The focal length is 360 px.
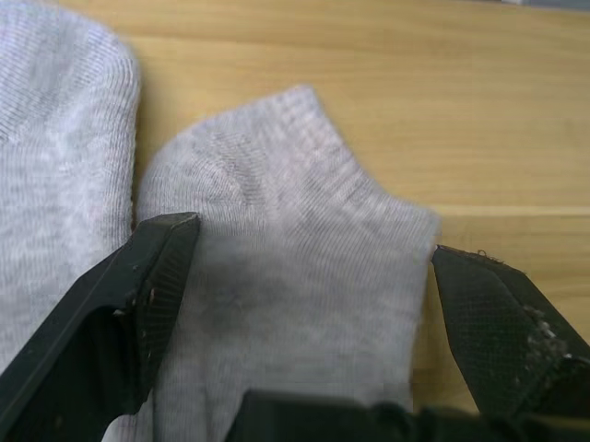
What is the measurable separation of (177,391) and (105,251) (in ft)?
0.127

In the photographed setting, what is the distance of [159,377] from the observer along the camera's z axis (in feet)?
0.279

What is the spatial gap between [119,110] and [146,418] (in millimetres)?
81

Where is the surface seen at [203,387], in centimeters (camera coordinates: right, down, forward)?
(-2.1, 4.0, 8.7)

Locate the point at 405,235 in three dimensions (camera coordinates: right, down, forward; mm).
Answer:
(32, 4, 104)

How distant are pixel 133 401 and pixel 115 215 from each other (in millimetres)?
47

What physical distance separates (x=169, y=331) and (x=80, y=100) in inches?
2.91

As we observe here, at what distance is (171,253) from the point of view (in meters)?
0.077

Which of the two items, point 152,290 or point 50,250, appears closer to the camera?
point 152,290

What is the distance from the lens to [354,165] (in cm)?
11.4

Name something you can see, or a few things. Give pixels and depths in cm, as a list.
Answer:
- grey sock [295, 231]: 10.1 cm

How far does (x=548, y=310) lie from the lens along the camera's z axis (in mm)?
66

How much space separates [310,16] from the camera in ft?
0.497

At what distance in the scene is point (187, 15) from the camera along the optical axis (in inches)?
5.56

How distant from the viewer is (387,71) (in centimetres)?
14.4

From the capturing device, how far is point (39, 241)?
0.314 ft

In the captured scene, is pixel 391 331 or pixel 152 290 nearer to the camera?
pixel 152 290
